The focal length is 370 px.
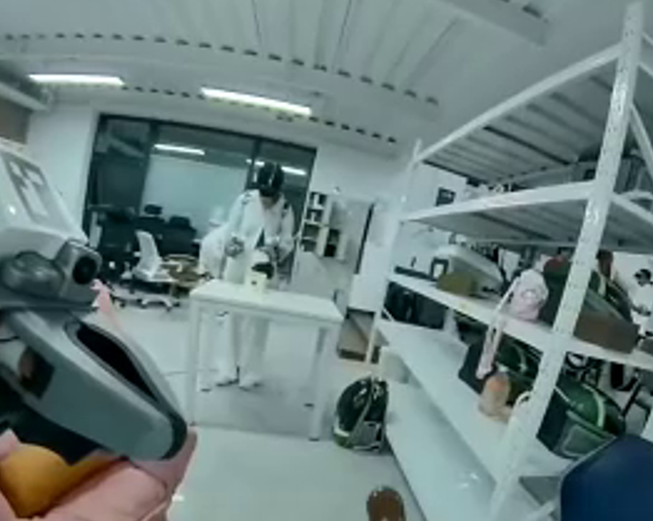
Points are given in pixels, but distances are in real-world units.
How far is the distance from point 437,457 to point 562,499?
0.974 m

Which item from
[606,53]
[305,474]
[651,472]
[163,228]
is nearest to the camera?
[651,472]

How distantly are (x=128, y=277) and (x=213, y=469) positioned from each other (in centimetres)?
388.7

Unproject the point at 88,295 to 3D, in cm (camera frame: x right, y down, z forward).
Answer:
(-15.1, 1.5, 23.0)

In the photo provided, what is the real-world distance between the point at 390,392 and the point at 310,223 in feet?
11.230

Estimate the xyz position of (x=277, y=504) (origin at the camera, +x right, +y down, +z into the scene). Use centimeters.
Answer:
(-25.9, 106.0, 146.0)

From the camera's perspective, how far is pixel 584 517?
2.399 feet

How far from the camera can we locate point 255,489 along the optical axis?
1.542 metres

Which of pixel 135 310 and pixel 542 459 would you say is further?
pixel 135 310

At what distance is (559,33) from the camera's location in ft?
7.058

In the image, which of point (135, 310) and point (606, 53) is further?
point (135, 310)

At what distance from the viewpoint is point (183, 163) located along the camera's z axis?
570.7 centimetres

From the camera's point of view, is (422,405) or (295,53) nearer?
(422,405)

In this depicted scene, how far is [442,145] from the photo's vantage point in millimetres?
2223

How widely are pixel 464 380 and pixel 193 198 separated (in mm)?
5053

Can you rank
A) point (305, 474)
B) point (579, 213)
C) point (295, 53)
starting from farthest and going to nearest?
point (295, 53), point (305, 474), point (579, 213)

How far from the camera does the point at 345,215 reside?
18.377ft

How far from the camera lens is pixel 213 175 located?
5.691m

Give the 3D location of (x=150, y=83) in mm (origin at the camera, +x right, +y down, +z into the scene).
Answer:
(-2374, -2434, 5076)

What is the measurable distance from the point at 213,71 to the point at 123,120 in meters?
2.349

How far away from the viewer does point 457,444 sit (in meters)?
1.862

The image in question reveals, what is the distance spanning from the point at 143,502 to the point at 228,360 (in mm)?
2024

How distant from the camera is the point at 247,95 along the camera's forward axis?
4.485m
